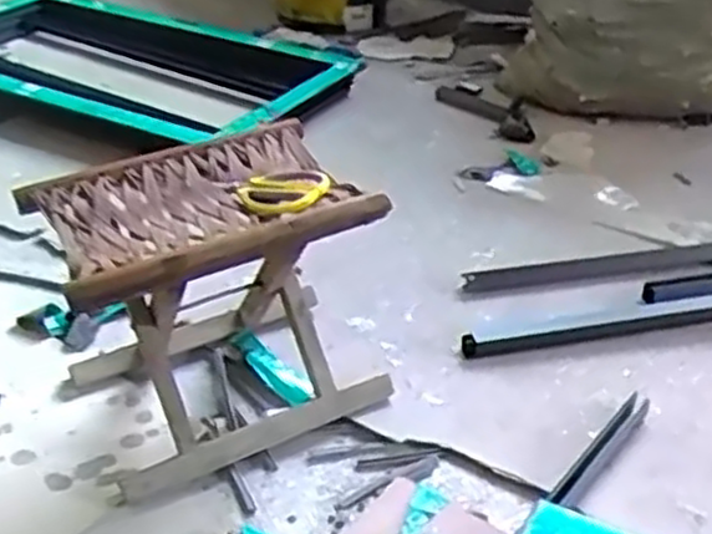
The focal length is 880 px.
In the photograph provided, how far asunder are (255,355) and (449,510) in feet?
1.106

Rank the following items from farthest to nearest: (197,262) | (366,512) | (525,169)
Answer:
(525,169), (366,512), (197,262)

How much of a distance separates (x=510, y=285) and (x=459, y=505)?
16.16 inches

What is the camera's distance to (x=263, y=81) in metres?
1.996

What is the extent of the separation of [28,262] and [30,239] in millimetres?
40

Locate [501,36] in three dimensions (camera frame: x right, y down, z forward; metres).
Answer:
(0.346, -0.548, 2.086)

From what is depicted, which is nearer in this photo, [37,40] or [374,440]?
[374,440]

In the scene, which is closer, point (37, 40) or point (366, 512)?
point (366, 512)

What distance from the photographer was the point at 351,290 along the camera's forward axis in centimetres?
122.5

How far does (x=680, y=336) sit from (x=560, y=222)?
0.336 meters

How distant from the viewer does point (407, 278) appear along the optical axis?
1.271 metres

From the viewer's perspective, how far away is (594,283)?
125.3cm

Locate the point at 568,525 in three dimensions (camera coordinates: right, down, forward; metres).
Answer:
(0.158, 0.193, 0.638)

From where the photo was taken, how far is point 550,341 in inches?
44.42

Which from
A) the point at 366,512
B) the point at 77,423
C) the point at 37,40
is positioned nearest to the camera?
the point at 366,512

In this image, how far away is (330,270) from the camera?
1242 mm

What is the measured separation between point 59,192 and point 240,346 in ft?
1.032

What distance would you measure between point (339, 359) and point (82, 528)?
36.9 centimetres

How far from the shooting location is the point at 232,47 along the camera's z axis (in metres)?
1.972

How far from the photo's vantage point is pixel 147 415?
1.036m

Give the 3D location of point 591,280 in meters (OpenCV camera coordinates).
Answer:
(0.344, 0.020, 1.259)

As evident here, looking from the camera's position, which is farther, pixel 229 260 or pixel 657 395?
pixel 657 395

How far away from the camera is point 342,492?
37.18 inches
